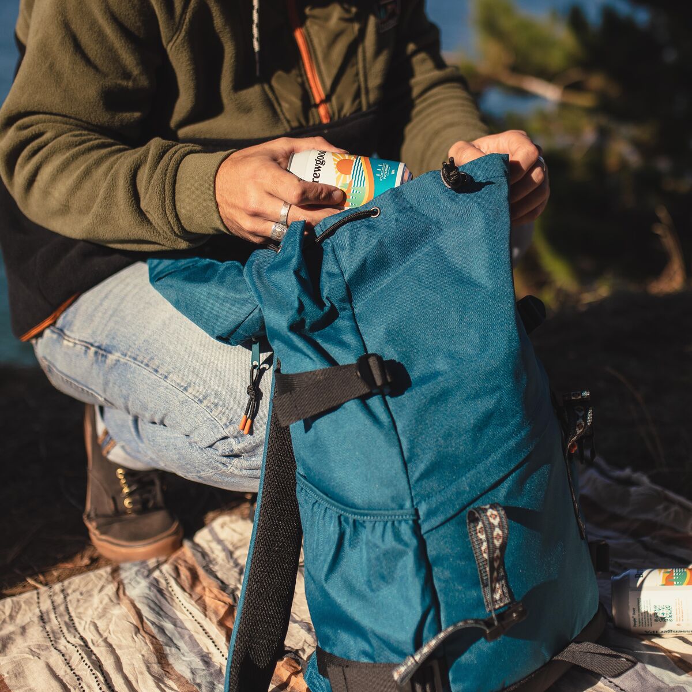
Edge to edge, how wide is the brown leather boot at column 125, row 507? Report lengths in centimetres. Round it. 10cm or so.
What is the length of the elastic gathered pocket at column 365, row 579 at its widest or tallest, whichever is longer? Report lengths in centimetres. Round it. I make the elastic gathered pocket at column 365, row 579 about 18cm.
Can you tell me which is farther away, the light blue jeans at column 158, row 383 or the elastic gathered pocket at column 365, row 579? The light blue jeans lies farther out.
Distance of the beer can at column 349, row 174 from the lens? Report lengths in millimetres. Looks like 1006mm.
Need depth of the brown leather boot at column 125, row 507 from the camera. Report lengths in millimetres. About 1306mm.
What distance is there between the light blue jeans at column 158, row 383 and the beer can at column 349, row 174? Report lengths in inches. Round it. Roughly 12in.
